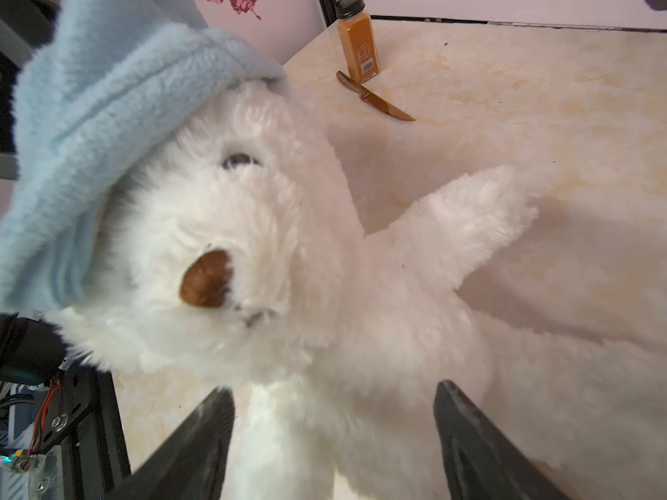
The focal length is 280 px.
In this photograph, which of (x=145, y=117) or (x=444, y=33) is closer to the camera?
(x=145, y=117)

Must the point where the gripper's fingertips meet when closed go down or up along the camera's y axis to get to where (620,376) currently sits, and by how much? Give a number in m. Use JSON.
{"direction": "down", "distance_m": 0.030}

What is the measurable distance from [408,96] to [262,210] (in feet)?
1.336

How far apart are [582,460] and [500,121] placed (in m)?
0.308

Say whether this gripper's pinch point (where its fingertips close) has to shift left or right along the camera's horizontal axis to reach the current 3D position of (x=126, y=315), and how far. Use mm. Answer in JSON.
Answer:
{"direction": "left", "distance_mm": 61}

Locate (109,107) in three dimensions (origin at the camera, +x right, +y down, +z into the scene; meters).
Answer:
(-0.057, -0.034, 0.069)

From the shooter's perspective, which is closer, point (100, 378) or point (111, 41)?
point (111, 41)

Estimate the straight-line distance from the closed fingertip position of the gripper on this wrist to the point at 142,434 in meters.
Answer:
0.294

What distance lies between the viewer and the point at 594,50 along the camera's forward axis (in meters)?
0.336

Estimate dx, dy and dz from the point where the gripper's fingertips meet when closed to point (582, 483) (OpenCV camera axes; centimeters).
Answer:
(14.9, 8.3, 7.8)

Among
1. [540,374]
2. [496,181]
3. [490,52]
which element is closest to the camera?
[496,181]

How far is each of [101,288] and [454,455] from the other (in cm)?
11.4

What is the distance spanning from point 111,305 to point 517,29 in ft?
1.861

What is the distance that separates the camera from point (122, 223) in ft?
0.263

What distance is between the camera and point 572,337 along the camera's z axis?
205mm

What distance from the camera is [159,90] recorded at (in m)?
0.073

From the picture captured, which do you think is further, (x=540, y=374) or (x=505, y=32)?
(x=505, y=32)

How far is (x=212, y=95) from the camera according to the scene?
8.4 cm

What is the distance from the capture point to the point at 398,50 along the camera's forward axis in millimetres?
484

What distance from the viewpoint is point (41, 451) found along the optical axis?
30.1 centimetres

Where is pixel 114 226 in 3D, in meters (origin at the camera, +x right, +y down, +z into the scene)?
(-0.063, -0.007, 0.081)

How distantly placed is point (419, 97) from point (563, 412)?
1.228ft

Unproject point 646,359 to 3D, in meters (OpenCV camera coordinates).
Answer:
(0.204, 0.066, 0.187)

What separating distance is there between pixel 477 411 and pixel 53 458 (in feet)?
1.399

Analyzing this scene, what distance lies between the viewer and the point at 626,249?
0.734 feet

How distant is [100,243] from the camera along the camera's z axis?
0.269 feet

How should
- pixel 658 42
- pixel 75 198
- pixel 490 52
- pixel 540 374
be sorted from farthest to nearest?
pixel 490 52 > pixel 658 42 > pixel 540 374 > pixel 75 198
